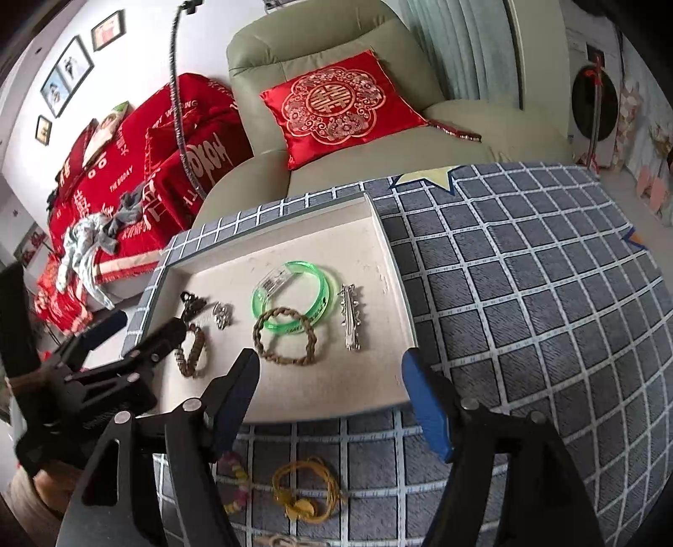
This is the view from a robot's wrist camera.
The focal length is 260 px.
The range from the camera to point (159,98) is 0.894 m.
The range from the camera to the silver spiked hair clip at (350,317) is 0.209 m.
The range from the camera to the checked cloth at (525,319) is 0.163 m.
The range from the camera to point (345,375) is 0.189 m.
The range from the camera to point (194,234) is 0.407 m.
The range from the camera to point (396,498) is 0.125 m.
The distance between the lens and point (269,322) is 0.223 m.
